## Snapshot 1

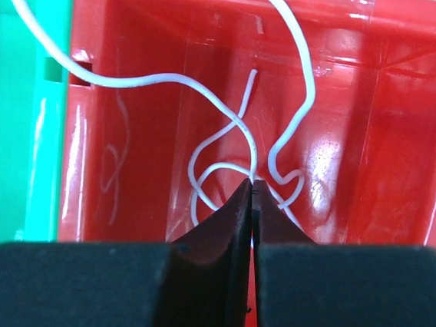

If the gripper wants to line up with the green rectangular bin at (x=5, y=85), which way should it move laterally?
Left.
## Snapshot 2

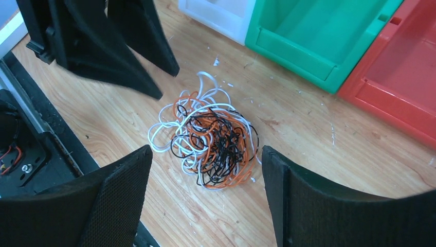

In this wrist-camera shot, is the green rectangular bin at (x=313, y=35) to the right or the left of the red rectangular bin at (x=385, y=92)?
Left.
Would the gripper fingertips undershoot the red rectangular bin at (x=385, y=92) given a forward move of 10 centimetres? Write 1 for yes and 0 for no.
0
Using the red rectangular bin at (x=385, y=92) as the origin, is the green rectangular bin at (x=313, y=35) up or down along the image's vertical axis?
Up.
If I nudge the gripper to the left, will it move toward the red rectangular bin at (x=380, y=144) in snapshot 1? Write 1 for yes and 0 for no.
0
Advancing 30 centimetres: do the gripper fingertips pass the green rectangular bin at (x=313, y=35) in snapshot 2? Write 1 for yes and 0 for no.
1
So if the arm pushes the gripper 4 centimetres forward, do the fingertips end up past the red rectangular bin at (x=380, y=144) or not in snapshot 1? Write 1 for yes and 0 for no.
1
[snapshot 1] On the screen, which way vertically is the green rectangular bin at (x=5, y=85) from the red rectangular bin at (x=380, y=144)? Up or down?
Up.
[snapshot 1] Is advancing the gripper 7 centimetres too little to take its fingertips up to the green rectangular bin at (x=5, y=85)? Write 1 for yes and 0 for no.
0
